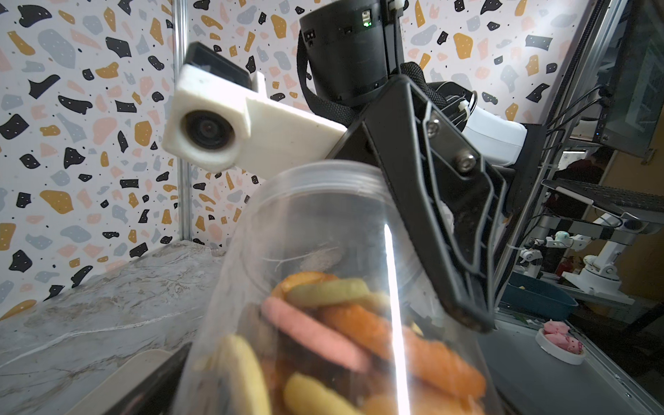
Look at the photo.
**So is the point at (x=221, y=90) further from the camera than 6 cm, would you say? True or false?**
true

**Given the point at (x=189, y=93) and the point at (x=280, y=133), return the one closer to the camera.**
point at (x=189, y=93)

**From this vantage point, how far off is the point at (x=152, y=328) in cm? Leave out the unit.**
45.7

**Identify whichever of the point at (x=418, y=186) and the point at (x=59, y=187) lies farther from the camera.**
point at (x=59, y=187)

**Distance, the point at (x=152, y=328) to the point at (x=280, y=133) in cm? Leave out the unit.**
54.4

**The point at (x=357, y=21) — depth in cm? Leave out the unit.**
14.7

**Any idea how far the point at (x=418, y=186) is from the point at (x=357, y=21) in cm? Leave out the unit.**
12.1

